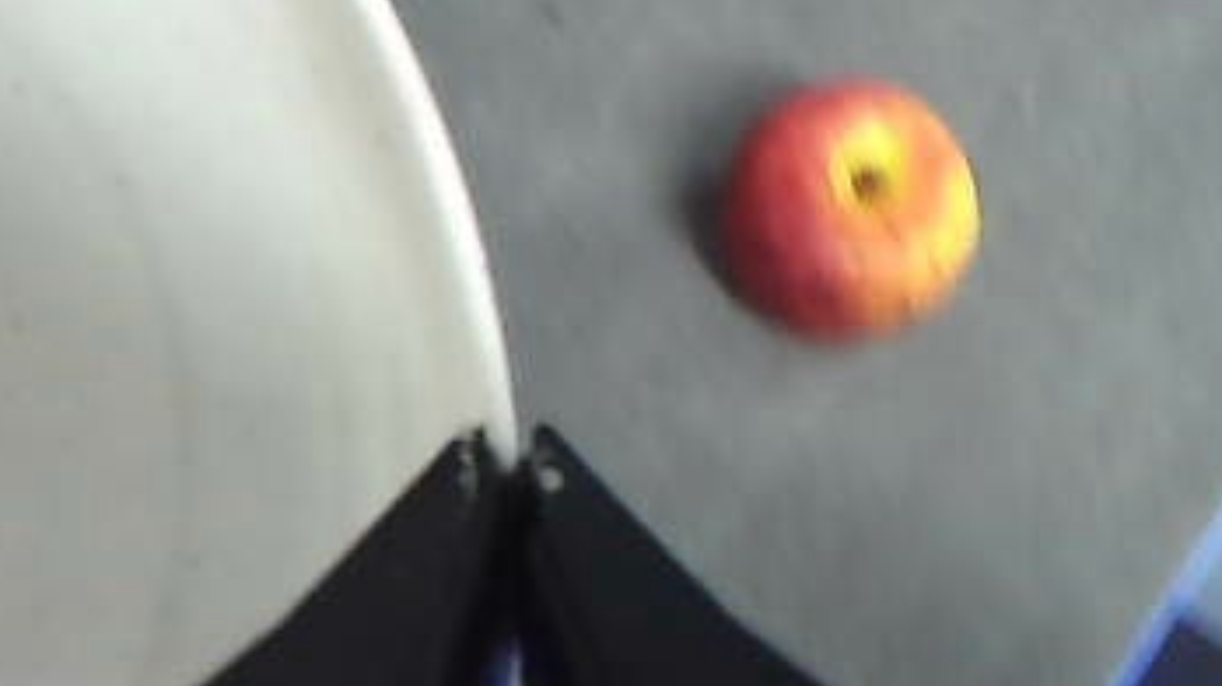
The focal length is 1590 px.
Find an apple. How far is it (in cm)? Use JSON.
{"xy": [849, 208], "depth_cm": 44.7}
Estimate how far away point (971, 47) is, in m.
0.52
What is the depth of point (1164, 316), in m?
0.49
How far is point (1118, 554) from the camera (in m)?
0.46
